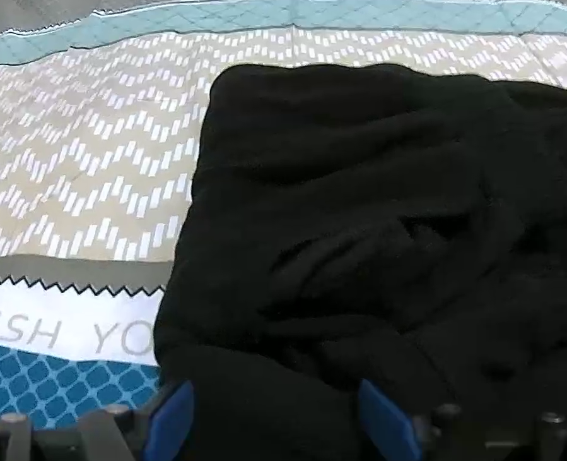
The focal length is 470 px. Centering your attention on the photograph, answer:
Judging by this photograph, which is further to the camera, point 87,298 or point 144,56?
point 144,56

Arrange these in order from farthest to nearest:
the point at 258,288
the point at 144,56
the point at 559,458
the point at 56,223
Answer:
the point at 144,56 → the point at 56,223 → the point at 258,288 → the point at 559,458

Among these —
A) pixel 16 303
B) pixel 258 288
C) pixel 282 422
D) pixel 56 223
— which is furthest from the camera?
pixel 56 223

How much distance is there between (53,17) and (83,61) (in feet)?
0.553

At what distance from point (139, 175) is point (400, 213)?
0.551 ft

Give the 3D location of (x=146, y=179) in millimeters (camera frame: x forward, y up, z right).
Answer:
(275, 32, -82)

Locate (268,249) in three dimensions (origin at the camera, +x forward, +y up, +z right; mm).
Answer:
(175, -7, -6)

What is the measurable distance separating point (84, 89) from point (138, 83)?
0.049m

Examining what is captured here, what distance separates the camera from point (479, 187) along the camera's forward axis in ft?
0.630

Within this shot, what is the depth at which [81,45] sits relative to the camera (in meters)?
0.420

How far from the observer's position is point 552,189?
0.626 feet

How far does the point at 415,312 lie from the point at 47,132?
28.7 centimetres

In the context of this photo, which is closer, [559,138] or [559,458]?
[559,458]

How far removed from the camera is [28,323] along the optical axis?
0.677 feet

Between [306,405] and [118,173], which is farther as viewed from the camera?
[118,173]

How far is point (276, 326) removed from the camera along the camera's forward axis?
0.548 feet

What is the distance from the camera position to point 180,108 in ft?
1.063

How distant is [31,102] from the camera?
0.352 meters

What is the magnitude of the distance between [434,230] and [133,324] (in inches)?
5.54

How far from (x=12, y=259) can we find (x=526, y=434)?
0.842 ft

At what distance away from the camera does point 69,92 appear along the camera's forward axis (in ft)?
1.152

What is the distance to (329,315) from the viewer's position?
6.71 inches

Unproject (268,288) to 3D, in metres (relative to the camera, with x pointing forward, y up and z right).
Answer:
(0.167, -0.021, -0.005)
